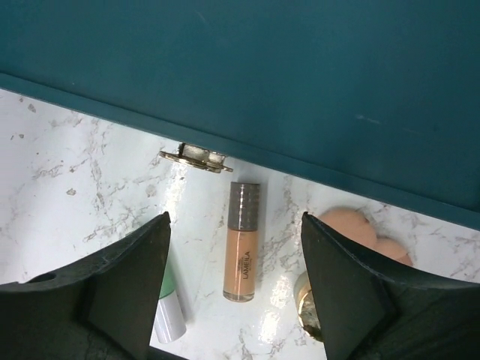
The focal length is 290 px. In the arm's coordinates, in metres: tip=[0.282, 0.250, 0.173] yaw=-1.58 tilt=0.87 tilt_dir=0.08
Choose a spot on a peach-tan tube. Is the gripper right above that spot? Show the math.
Peach-tan tube: at (242, 235)
Going straight down, the gripper lands at: (251, 202)
Error right in the image ≈ -0.009 m
Error up in the image ≈ -0.032 m
Image right, in the arm's axes = (cos(yaw), sin(yaw)) = (cos(-1.58), sin(-1.58)) = (-0.009, -1.000)
Image up, in the arm's axes = (-sin(yaw), cos(yaw)) = (1.000, -0.009)
Move = error right · image right + error up · image up = -0.009 · (-0.009, -1.000) + (-0.032) · (1.000, -0.009) = (-0.032, 0.009) m
Goal = tip + move = (0.282, 0.250) + (-0.032, 0.009) = (0.250, 0.259) m
Length of the move = √((-0.032)² + 0.009²) = 0.033 m
Lined up (within 0.02 m)? 0.033 ≥ 0.02, so no
